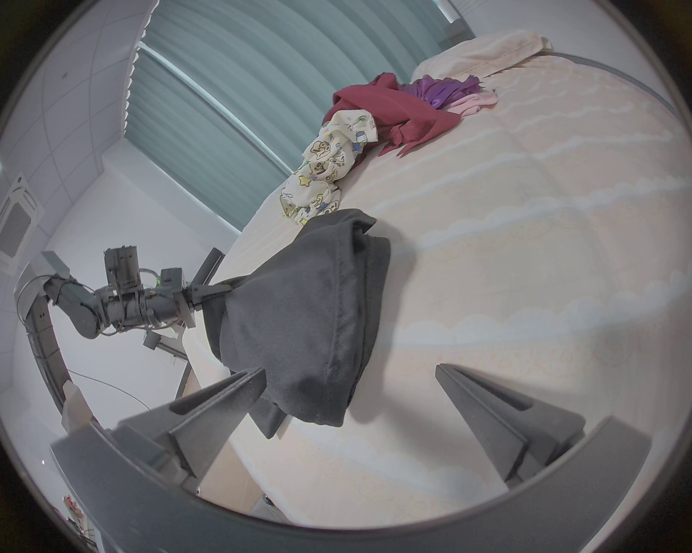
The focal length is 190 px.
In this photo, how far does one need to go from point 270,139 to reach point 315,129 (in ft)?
1.516

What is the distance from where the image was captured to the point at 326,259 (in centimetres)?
14.0

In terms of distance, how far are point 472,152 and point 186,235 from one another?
10.866 feet

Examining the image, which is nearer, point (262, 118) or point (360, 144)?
point (360, 144)

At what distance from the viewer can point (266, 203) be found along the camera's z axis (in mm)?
1319

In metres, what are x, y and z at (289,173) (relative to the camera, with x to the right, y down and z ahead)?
(-0.559, -1.034, 1.678)

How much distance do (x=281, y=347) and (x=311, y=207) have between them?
25.0 centimetres

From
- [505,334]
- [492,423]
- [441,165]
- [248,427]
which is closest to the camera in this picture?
[492,423]

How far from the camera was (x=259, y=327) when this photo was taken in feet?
0.516

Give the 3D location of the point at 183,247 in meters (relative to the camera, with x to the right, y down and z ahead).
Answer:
(-2.446, -0.445, 2.262)

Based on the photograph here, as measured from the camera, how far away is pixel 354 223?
0.483 ft

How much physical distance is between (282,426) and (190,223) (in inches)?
119.20

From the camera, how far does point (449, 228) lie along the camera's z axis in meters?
0.135

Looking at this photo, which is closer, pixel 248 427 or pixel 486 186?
pixel 486 186

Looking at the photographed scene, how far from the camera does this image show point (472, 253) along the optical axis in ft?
0.364

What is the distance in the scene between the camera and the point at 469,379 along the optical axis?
6.5 cm

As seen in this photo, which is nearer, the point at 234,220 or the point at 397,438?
the point at 397,438

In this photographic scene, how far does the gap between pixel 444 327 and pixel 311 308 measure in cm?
8.8

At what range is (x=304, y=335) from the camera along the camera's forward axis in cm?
12.4

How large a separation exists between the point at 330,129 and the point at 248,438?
484 millimetres

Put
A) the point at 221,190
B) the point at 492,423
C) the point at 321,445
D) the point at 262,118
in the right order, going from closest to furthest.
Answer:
1. the point at 492,423
2. the point at 321,445
3. the point at 262,118
4. the point at 221,190

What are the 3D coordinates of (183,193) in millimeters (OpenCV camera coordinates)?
(-2339, -1210, 2037)

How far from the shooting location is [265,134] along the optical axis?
136.7 centimetres
